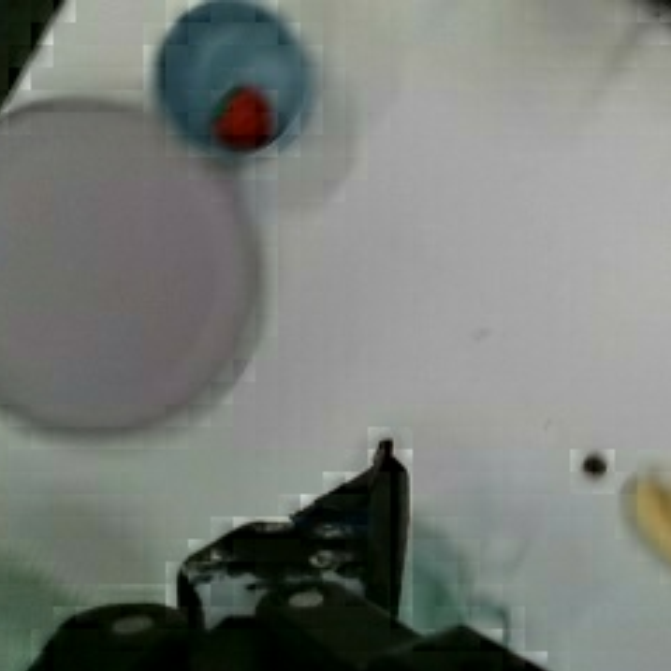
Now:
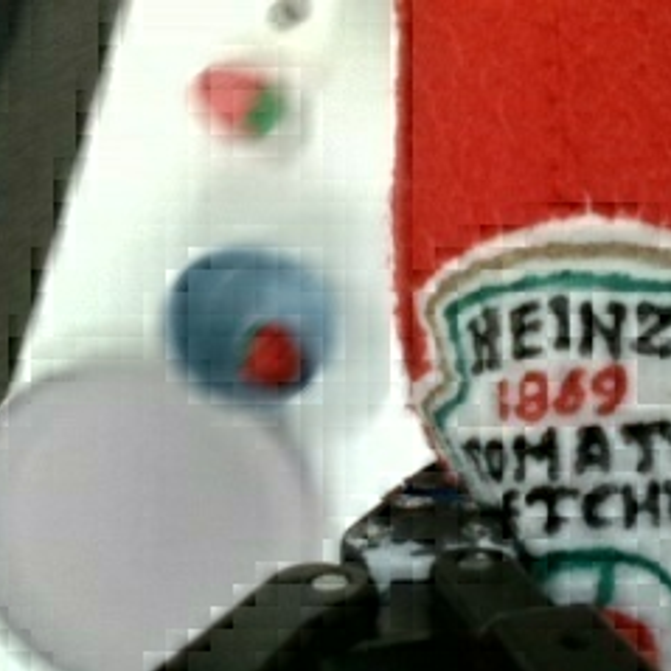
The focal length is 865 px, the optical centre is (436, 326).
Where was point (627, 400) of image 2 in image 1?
out of view
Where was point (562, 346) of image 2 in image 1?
out of view
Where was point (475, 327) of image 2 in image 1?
out of view
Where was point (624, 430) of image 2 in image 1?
out of view
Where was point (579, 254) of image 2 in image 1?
out of view
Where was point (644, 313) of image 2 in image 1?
out of view
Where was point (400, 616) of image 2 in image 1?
on the gripper
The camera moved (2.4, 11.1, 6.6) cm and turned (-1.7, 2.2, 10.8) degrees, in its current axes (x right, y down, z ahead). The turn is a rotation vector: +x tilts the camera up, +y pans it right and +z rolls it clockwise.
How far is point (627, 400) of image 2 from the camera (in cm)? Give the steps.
Match in image 1: out of view, so can't triangulate
Depth ≈ 12.2 cm
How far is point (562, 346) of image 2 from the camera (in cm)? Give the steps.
Match in image 1: out of view, so can't triangulate
Depth ≈ 12.2 cm
